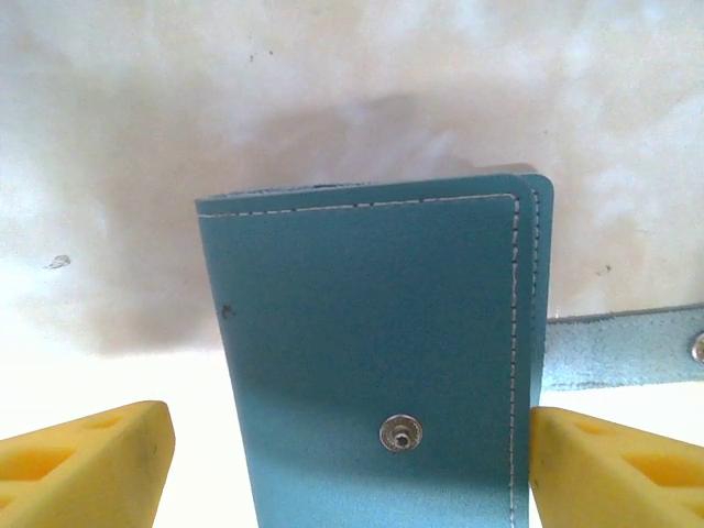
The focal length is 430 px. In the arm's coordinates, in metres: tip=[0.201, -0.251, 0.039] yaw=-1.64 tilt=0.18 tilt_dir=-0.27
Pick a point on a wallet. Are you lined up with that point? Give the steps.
Wallet: pixel (363, 309)
Going straight down, the gripper lands at: (348, 425)
Offset right in the image ~ 0.002 m
Offset up in the image ~ 0.028 m
Image right, in the arm's axes = (cos(yaw), sin(yaw)) = (cos(-1.64), sin(-1.64)) = (-0.069, -0.998)
Image up, in the arm's axes = (-sin(yaw), cos(yaw)) = (0.998, -0.069)
Move = offset right * image right + offset up * image up = 0.002 * (-0.069, -0.998) + 0.028 * (0.998, -0.069) = (0.028, -0.004) m
Goal = tip + move = (0.201, -0.251) + (0.028, -0.004) = (0.229, -0.255) m
Distance to move = sqrt(0.028**2 + (-0.004)**2) = 0.028 m
Lined up (within 0.02 m)? 0.028 >= 0.02, so no
